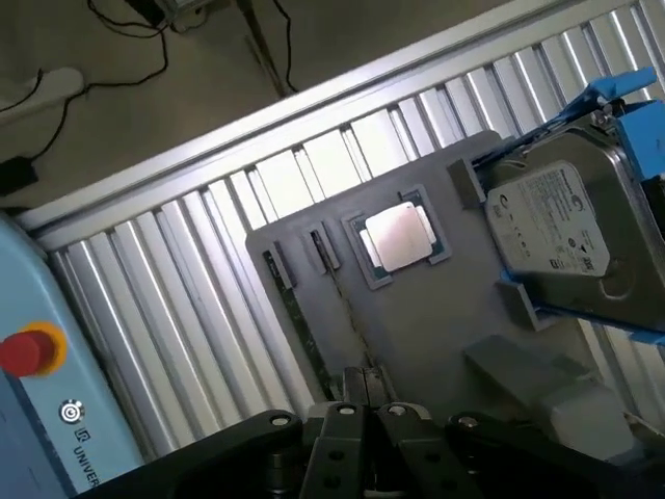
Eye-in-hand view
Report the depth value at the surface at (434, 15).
1137 millimetres

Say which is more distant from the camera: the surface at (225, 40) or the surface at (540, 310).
the surface at (225, 40)

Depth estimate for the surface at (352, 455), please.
84 millimetres

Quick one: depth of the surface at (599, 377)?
309 millimetres

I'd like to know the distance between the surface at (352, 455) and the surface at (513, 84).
315 millimetres

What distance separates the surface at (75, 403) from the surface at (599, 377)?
383 millimetres

